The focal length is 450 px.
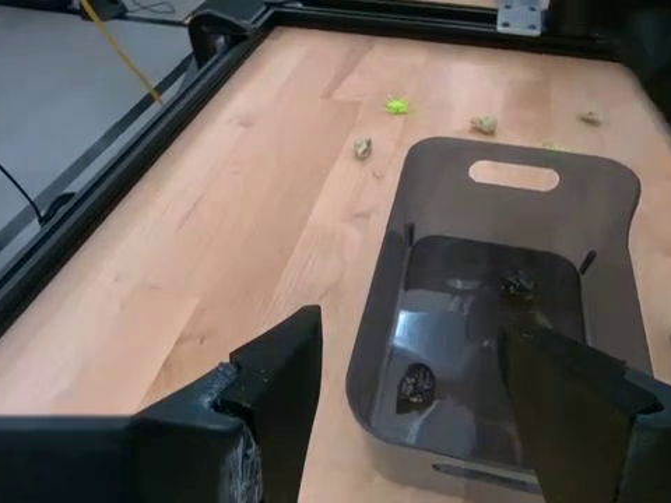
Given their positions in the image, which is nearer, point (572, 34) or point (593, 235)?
point (593, 235)

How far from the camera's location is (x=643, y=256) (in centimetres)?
31.9

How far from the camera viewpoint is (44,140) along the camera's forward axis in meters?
2.110

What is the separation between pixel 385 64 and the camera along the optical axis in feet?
1.737

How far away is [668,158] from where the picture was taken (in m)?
0.390

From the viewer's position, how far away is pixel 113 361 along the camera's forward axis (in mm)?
292

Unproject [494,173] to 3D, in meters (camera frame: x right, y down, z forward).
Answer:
(0.109, -0.053, 0.304)

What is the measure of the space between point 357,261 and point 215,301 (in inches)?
4.05

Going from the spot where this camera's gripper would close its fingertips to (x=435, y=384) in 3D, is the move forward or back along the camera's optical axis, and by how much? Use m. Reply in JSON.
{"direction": "forward", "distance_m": 0.148}

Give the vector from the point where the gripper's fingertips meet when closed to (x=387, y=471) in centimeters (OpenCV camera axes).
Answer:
(0.9, 9.3, 12.0)

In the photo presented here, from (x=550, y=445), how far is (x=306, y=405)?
0.148ft

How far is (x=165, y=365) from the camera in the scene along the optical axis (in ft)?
0.943

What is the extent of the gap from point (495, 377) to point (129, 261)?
27.1cm

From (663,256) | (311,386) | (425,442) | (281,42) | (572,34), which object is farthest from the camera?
(281,42)

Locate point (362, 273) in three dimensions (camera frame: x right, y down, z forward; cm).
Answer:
(2.0, 1.6, 32.6)

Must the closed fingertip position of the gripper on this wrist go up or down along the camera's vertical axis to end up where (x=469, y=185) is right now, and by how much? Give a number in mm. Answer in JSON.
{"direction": "up", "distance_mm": 66}

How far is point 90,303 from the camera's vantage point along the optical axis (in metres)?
0.323

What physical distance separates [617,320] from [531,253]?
0.089 m

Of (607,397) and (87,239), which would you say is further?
(87,239)

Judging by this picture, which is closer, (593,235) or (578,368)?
(578,368)

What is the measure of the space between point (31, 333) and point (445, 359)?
27.0 centimetres

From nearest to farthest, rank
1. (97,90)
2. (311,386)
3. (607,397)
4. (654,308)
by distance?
1. (607,397)
2. (311,386)
3. (654,308)
4. (97,90)

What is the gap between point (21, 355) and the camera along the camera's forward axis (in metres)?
0.299

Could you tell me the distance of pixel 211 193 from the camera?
1.291 feet

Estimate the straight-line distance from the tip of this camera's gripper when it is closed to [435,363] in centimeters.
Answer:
17.8

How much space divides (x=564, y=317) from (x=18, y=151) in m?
2.387

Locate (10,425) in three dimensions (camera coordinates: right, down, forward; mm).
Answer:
(-26, 14, 38)
